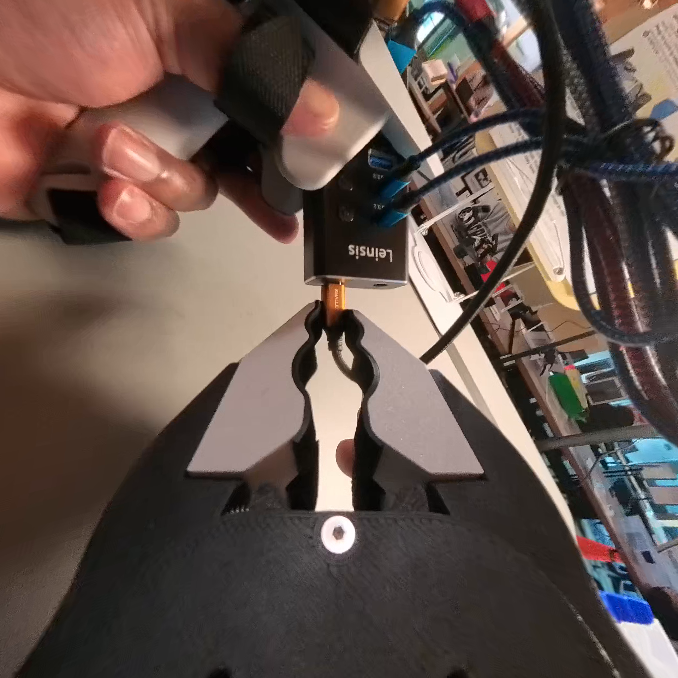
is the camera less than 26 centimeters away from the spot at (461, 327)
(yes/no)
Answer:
yes
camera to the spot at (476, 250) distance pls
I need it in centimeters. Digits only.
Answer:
190.1
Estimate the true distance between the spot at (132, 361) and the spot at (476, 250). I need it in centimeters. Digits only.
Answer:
212.9
